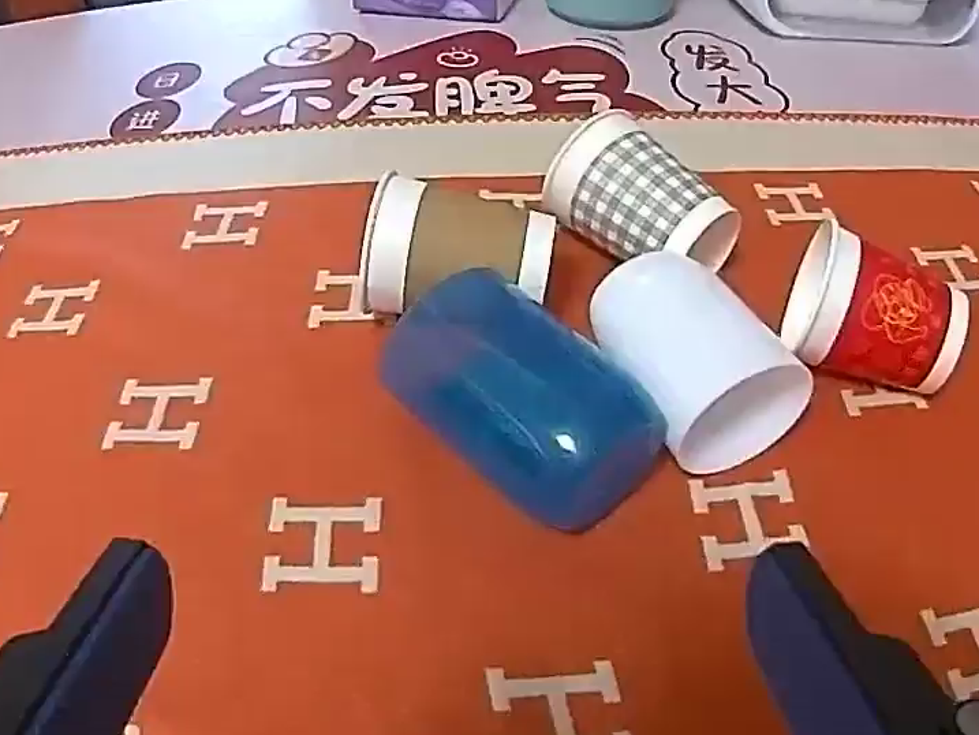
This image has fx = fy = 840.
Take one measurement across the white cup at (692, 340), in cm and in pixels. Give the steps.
Real span ~ 10.2 cm
Edge pixels: (637, 257), (766, 449)
Span in pixels = sqrt((766 - 637)**2 + (449 - 257)**2) = 231 px
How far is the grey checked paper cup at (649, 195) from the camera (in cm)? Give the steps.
Real span ~ 5.9 cm
Edge pixels: (604, 248), (680, 161)
Span in pixels = sqrt((680 - 604)**2 + (248 - 161)**2) = 116 px
Distance = focal length * real span / span in pixels = 840 * 5.9 / 116 = 42.7 cm
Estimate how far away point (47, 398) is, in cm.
38.5
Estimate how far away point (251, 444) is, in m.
0.363
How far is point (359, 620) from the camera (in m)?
0.299
